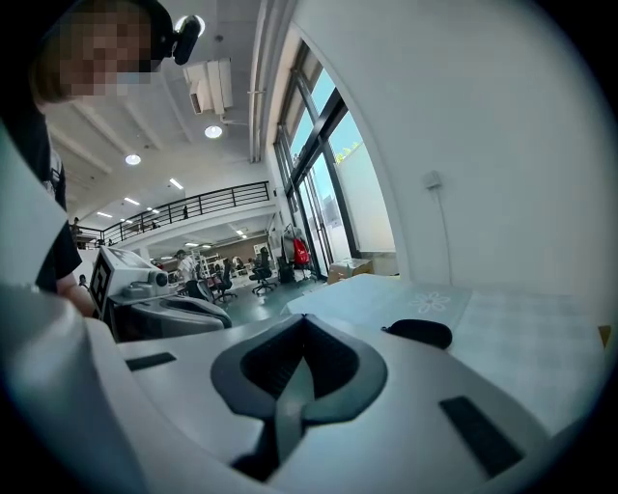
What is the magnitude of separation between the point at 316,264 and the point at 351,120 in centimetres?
299.5

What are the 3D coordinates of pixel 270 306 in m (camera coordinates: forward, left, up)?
(2.594, 0.695, -1.220)

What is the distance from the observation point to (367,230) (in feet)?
5.772

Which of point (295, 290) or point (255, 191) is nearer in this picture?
point (295, 290)

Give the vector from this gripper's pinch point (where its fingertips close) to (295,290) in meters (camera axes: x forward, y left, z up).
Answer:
(3.009, 0.245, -1.021)

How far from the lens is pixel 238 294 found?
3.720 metres

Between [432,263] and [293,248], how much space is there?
9.479 ft

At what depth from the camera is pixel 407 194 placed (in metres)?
0.829

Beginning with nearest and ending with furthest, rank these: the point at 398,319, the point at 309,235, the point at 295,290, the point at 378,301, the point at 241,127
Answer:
the point at 398,319, the point at 378,301, the point at 295,290, the point at 309,235, the point at 241,127

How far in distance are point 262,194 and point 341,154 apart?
3.779 metres

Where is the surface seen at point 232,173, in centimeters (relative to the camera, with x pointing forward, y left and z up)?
(456.2, 267.8, 247.8)

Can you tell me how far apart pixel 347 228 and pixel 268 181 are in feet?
13.298

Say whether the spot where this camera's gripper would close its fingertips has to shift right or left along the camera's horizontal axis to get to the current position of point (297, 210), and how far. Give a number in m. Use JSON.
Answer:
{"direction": "left", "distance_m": 0.251}

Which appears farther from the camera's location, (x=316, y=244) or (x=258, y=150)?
(x=258, y=150)

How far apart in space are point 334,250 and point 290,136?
3.420 m

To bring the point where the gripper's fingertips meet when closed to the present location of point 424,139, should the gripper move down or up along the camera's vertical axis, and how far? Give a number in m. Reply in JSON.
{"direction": "up", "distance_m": 0.643}

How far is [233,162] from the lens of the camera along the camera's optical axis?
455.5cm

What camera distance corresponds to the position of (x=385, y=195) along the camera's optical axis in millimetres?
973

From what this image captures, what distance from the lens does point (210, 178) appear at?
428.7 cm

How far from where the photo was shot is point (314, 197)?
2.813 m

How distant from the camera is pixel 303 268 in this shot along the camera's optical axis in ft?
11.303

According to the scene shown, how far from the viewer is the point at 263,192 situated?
493.1 cm

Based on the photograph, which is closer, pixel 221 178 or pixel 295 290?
pixel 295 290

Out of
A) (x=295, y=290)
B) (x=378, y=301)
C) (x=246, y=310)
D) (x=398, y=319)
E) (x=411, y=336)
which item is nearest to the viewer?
(x=411, y=336)

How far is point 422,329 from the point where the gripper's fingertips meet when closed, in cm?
41.2

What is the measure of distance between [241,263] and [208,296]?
6.143 ft

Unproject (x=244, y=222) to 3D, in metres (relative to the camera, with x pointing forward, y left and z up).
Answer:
(4.794, 2.174, 0.701)
